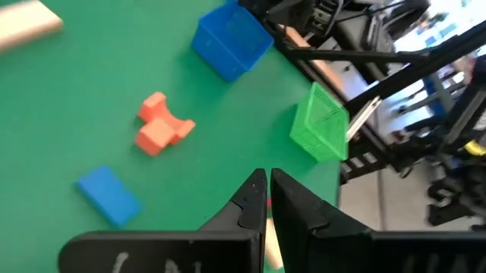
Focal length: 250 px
(1) How should I move, left or right, to get my gripper in line with the blue block at (102, 188)?
A. left
B. right
Solution: A.
(2) Robot, how far forward along the gripper's axis is the blue block at (102, 188) from your fingertips?
A. 101 millimeters
B. 152 millimeters
Solution: A.
